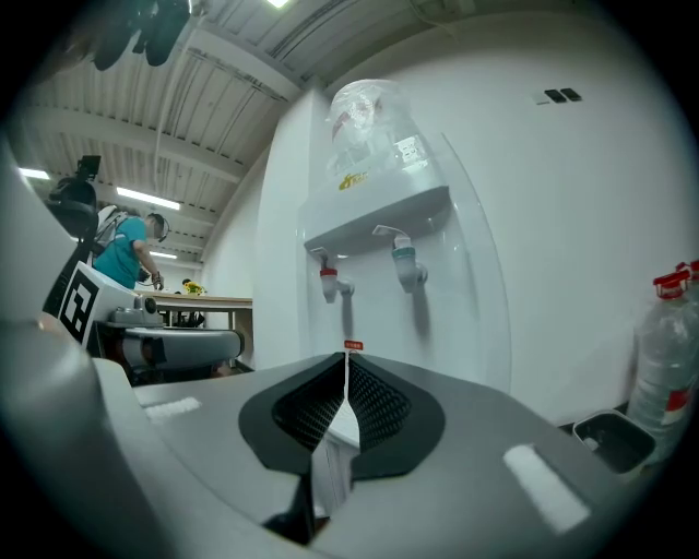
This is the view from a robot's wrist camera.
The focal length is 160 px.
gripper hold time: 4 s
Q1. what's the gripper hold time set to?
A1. 4 s

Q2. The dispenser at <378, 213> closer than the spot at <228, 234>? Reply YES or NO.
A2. YES

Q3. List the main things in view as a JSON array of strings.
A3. ["water dispenser", "water jug", "gripper jaws", "person in teal shirt", "table", "yellow flowers", "plastic bottles with red caps", "dark bin", "ceiling lights"]

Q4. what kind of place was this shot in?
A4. indoor room with white walls

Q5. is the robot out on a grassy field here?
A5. no, it's indoors

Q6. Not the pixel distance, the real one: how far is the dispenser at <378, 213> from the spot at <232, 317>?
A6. about 2.22 meters

